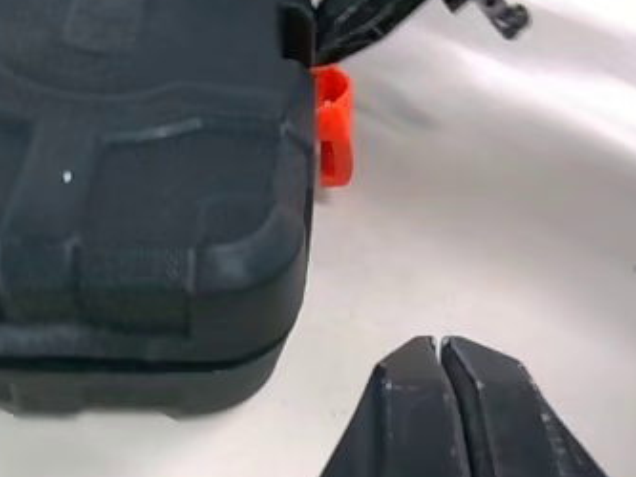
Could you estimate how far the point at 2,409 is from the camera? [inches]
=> About 8.4 inches.
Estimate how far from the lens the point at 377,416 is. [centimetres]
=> About 7.0 centimetres.
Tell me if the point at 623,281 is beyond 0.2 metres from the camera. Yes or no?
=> Yes.
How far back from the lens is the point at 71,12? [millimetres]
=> About 253 millimetres.
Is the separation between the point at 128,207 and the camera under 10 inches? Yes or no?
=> Yes.
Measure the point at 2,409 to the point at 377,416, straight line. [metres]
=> About 0.173 metres.
